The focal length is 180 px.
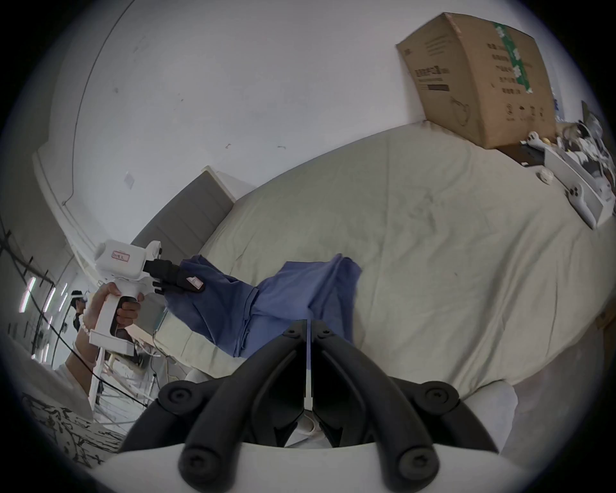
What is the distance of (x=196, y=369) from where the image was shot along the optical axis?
1.145 ft

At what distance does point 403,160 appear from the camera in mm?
533

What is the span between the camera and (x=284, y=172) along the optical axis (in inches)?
45.90

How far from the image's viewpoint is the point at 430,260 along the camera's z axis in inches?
10.57

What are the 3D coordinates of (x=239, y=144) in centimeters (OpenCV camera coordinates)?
(-47.5, -70.9, 108.1)

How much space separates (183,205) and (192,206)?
2.73 inches

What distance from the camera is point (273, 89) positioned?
2.625 ft

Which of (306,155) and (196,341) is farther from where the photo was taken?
(306,155)

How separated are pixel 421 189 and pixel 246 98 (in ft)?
3.675

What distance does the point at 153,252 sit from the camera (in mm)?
265

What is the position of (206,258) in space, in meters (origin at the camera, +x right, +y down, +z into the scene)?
(-0.508, 0.056, 0.825)

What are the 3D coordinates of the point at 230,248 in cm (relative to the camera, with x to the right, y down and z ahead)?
(-32.8, 0.6, 72.7)

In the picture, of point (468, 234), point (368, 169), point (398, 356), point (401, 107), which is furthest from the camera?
point (401, 107)

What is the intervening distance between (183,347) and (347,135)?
50.96 inches

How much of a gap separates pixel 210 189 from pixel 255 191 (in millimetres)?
344

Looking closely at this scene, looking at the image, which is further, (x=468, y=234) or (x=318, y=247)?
(x=318, y=247)

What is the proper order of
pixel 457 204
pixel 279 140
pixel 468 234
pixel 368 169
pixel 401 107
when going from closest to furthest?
1. pixel 468 234
2. pixel 457 204
3. pixel 368 169
4. pixel 401 107
5. pixel 279 140

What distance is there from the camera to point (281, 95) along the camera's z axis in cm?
82.7

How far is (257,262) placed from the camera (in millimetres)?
539

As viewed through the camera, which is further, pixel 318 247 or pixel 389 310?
pixel 318 247

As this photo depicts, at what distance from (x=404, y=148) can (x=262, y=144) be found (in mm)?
885

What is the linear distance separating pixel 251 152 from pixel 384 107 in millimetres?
912

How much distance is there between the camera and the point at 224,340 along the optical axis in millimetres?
317
